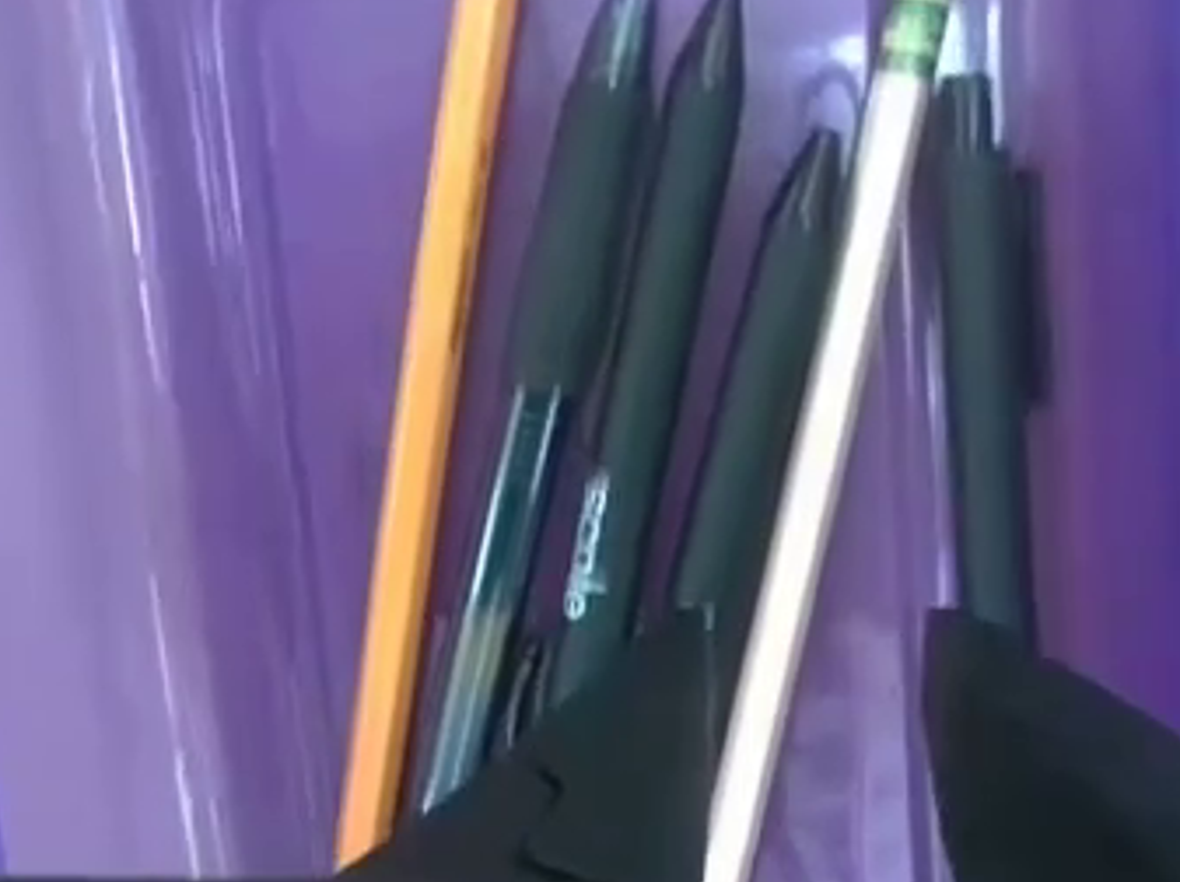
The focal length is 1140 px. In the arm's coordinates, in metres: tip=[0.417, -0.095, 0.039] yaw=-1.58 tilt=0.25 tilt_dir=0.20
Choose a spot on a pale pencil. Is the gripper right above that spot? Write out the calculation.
Pale pencil: at (817, 484)
Going straight down, the gripper lands at: (804, 567)
Offset right in the picture ≈ 0.001 m
Offset up in the picture ≈ 0.011 m
Picture right, in the arm's axes = (cos(yaw), sin(yaw)) = (cos(-1.58), sin(-1.58)) = (-0.009, -1.000)
Picture up, in the arm's axes = (-sin(yaw), cos(yaw)) = (1.000, -0.009)
Move = offset right * picture right + offset up * picture up = 0.001 * (-0.009, -1.000) + 0.011 * (1.000, -0.009) = (0.011, -0.001) m
New position = tip + move = (0.417, -0.095) + (0.011, -0.001) = (0.428, -0.096) m
Distance to move = sqrt(0.011^2 + (-0.001)^2) = 0.011 m
Lined up (within 0.02 m)? 0.011 < 0.02, so yes
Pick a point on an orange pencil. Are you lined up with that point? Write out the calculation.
Orange pencil: at (432, 344)
Going straight down, the gripper lands at: (804, 567)
Offset right in the picture ≈ -0.048 m
Offset up in the picture ≈ 0.029 m
Picture right, in the arm's axes = (cos(yaw), sin(yaw)) = (cos(-1.58), sin(-1.58)) = (-0.009, -1.000)
Picture up, in the arm's axes = (-sin(yaw), cos(yaw)) = (1.000, -0.009)
Move = offset right * picture right + offset up * picture up = -0.048 * (-0.009, -1.000) + 0.029 * (1.000, -0.009) = (0.029, 0.048) m
New position = tip + move = (0.417, -0.095) + (0.029, 0.048) = (0.446, -0.047) m
Distance to move = sqrt(0.029^2 + 0.048^2) = 0.056 m
Lined up (within 0.02 m)? 0.056 >= 0.02, so no
